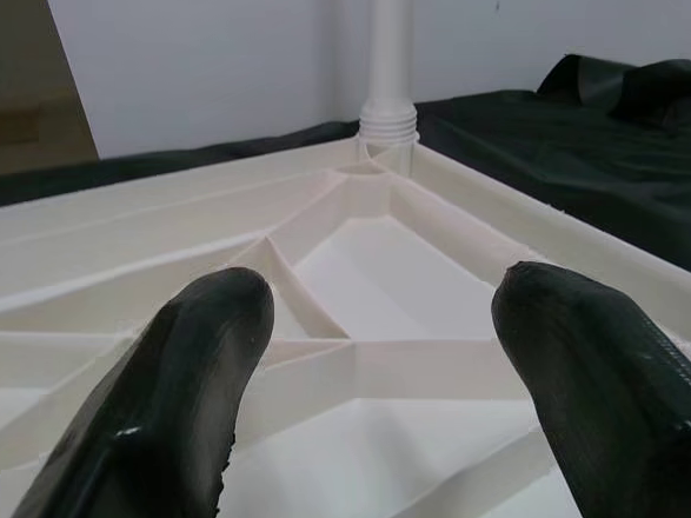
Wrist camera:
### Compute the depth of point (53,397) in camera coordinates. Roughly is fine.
6 in

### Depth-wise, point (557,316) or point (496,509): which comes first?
point (557,316)

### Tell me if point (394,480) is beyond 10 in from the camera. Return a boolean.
false

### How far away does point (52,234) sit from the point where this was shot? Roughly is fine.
11 in

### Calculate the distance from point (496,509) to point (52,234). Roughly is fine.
10 in

